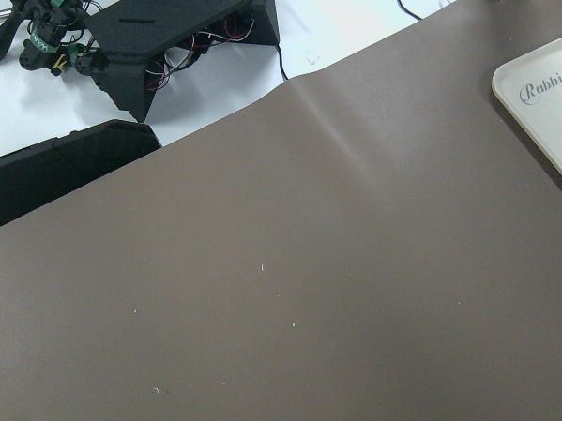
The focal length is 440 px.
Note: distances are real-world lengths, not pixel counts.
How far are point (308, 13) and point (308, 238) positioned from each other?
0.460m

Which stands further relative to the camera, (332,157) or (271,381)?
(332,157)

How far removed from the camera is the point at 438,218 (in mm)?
495

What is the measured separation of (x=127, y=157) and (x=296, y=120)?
0.737ft

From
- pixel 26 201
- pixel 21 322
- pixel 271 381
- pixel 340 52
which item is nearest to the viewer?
pixel 271 381

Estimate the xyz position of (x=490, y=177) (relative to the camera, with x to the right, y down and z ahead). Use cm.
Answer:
(24.6, -3.9, 51.0)

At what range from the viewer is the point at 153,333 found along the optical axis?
1.535 ft

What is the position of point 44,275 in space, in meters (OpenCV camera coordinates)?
(-0.270, 0.074, 0.501)

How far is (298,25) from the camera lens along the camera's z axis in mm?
754

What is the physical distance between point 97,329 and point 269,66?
0.481 meters

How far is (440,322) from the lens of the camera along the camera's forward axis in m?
0.452

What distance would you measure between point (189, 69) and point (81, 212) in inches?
12.76

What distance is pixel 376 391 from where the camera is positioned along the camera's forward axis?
43.1 cm

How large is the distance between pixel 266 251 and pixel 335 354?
5.25 inches

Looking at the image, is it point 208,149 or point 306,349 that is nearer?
point 306,349

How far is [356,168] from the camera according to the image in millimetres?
527

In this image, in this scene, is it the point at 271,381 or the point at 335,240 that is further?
the point at 335,240

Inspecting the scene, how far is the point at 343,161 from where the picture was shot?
53.1 cm

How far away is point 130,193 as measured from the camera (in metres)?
0.533

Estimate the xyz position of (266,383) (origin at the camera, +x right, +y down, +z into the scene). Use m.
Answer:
(-0.014, 0.175, 0.441)

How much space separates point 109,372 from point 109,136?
0.885 ft

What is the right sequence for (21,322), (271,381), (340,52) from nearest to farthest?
(271,381), (21,322), (340,52)

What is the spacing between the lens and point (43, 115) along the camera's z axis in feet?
2.332
